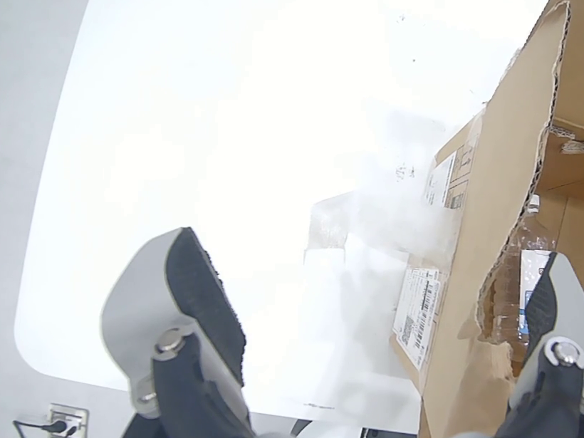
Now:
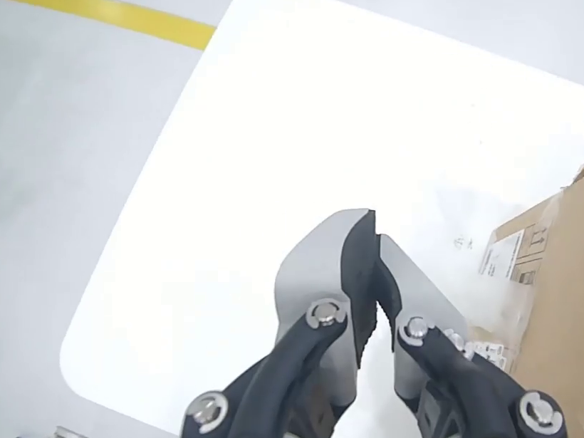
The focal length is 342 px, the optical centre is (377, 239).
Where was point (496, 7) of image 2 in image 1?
out of view
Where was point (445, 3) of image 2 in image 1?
out of view
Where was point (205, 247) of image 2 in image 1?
[136, 210]
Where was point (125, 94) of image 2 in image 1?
[36, 52]
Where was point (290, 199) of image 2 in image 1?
[218, 146]
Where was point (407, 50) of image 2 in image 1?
out of view
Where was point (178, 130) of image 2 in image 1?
[81, 86]
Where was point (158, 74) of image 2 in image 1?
[68, 23]
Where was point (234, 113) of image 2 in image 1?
[139, 58]
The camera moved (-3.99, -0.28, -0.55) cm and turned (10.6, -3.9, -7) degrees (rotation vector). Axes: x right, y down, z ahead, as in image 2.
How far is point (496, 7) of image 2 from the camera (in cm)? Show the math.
Same point in image 1: out of view, so can't triangulate
Depth ≈ 122.6 cm
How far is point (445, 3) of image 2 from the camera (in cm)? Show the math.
Same point in image 1: out of view, so can't triangulate
Depth ≈ 121.2 cm
